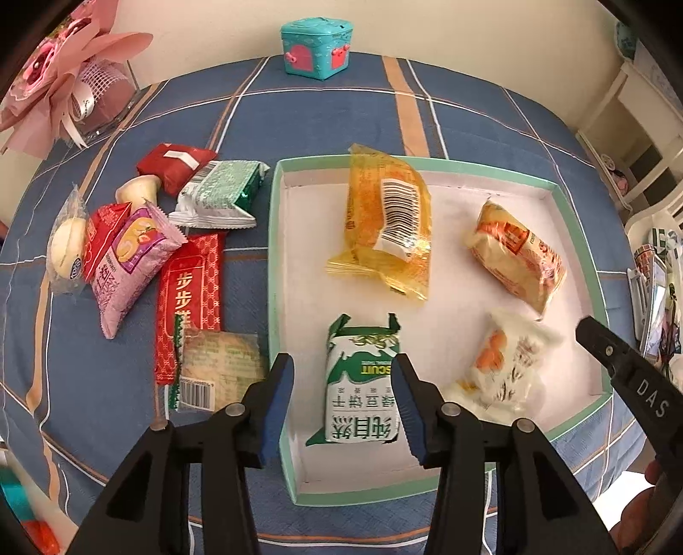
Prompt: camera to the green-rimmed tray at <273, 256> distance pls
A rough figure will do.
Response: Approximately 15 centimetres.

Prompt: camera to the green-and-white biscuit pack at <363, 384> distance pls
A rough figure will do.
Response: Approximately 13 centimetres.

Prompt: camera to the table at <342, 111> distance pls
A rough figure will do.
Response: Approximately 24 centimetres.

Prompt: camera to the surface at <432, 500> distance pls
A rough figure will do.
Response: Approximately 14 centimetres.

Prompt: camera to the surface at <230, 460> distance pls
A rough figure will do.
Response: Approximately 5 centimetres.

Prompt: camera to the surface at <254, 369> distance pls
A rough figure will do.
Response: Approximately 14 centimetres.

